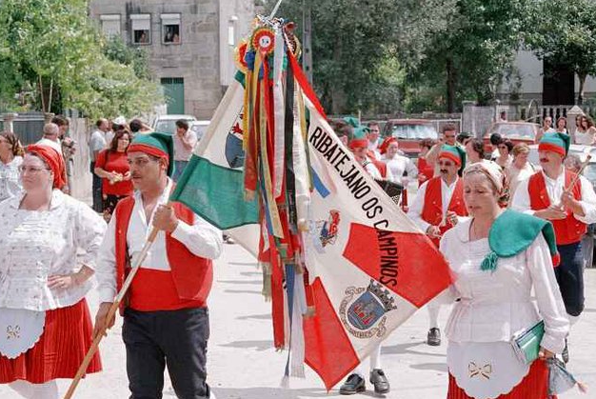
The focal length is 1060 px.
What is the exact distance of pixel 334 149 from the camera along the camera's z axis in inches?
218

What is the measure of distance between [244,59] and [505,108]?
35.7m

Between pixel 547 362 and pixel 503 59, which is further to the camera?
pixel 503 59

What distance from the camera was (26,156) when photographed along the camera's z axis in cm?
579

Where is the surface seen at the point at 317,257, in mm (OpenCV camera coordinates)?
(102, 305, 5539)

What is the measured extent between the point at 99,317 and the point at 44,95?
757 inches

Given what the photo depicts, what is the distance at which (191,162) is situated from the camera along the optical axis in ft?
17.7

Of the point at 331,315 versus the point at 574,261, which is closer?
the point at 331,315

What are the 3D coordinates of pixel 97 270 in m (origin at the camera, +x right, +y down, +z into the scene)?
(-1.04, 0.37, 5.46)

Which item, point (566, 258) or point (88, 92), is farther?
point (88, 92)

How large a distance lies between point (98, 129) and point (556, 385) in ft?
55.5

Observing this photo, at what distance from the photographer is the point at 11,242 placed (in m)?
5.71

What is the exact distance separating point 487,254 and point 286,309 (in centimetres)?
112

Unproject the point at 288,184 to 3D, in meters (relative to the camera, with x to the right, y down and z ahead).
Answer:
(-0.05, -0.08, 5.20)

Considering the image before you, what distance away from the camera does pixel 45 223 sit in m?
5.77

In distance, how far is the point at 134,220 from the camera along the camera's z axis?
210 inches

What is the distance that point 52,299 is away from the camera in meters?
5.73

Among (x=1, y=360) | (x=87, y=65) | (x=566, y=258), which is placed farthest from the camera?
(x=87, y=65)

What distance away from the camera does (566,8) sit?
42.5 m

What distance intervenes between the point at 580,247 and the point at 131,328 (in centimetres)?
415

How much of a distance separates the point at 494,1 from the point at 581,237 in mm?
34353

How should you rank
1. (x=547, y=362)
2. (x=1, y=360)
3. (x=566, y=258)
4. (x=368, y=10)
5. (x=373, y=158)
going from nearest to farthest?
(x=547, y=362) → (x=1, y=360) → (x=566, y=258) → (x=373, y=158) → (x=368, y=10)

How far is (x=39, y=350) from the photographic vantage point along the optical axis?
18.6 feet
